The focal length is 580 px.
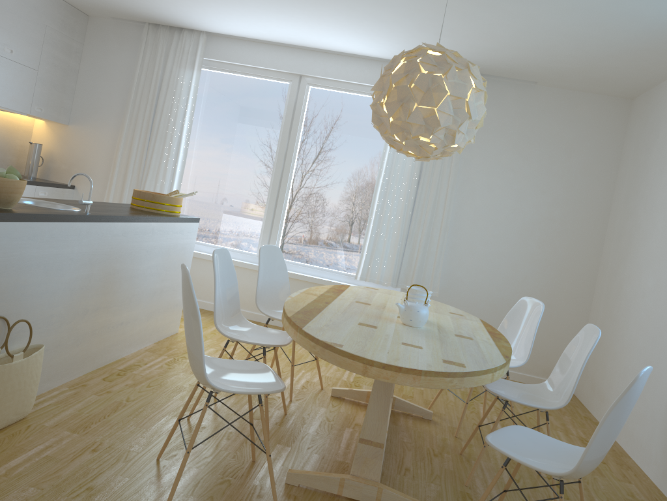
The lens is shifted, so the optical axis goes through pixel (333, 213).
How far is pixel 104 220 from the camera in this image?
3281mm

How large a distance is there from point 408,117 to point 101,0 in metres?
3.78

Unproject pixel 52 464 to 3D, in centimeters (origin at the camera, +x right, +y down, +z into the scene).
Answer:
(-115, 102, 235)

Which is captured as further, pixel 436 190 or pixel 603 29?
pixel 436 190

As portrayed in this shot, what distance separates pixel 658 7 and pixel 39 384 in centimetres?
394

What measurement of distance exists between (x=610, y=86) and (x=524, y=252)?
1.61 meters

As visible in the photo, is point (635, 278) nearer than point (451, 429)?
No

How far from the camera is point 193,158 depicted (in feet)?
19.3

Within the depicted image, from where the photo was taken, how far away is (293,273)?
557 cm

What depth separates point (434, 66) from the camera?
2.92m

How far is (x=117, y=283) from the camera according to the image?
3568mm

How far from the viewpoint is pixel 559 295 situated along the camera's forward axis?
5.24 meters

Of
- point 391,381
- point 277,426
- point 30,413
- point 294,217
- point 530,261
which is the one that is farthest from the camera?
point 294,217

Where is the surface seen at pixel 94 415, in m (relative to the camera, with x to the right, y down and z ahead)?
(-1.19, 1.00, 2.87)

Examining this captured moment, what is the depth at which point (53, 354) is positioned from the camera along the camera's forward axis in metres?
3.04

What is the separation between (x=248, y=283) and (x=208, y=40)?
246 cm

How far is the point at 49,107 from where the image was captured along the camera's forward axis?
5651mm

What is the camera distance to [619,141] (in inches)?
204

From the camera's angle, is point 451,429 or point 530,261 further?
point 530,261

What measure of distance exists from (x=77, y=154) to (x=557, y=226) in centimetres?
480

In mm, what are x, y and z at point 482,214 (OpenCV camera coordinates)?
(1384, 8, 5359)

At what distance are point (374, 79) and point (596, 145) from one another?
6.96 feet

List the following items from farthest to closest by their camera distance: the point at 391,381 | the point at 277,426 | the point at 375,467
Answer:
the point at 277,426, the point at 375,467, the point at 391,381
